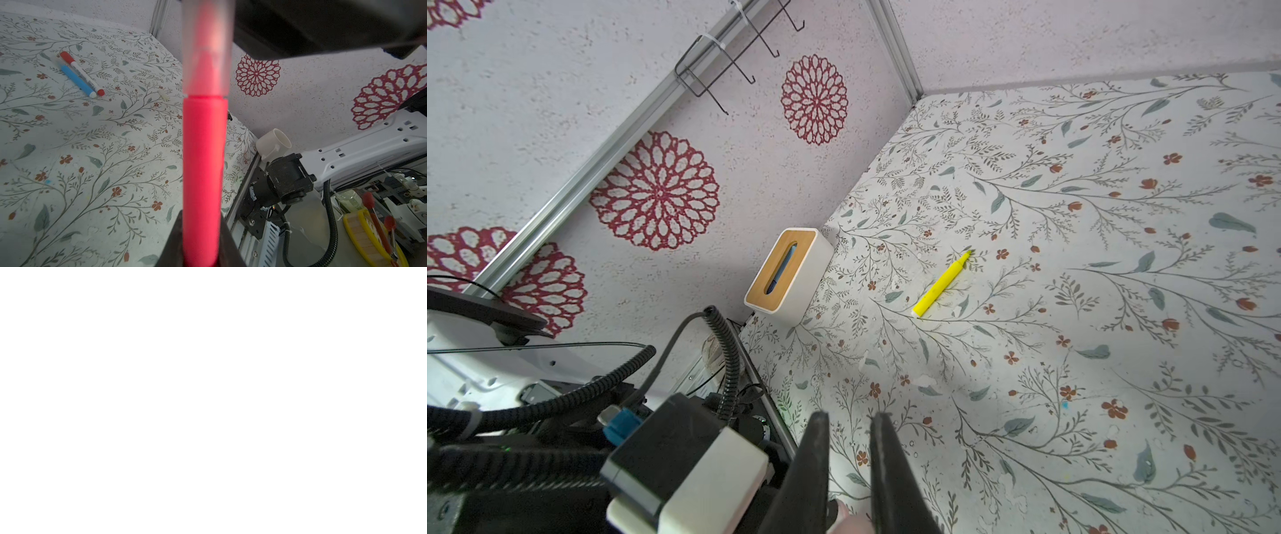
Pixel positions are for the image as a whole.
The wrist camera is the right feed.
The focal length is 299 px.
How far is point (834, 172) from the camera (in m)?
0.758
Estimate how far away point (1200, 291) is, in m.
0.284
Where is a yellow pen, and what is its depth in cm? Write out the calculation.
Location: (939, 284)
Endpoints: (916, 314), (970, 250)
Apparent size = sqrt((970 - 916)^2 + (314 - 250)^2) = 84 px
Real size: about 11.9 cm
Depth = focal length * real size / apparent size = 299 * 11.9 / 84 = 42.4 cm
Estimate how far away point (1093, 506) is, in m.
0.251
